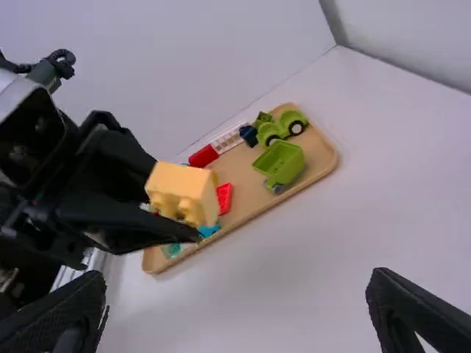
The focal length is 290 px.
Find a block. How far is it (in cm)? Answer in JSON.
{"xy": [180, 191], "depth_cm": 16.5}
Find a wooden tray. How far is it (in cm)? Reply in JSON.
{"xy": [252, 200], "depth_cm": 47.5}
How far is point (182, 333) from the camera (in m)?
0.374
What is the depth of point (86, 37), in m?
0.623
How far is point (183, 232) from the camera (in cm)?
16.9
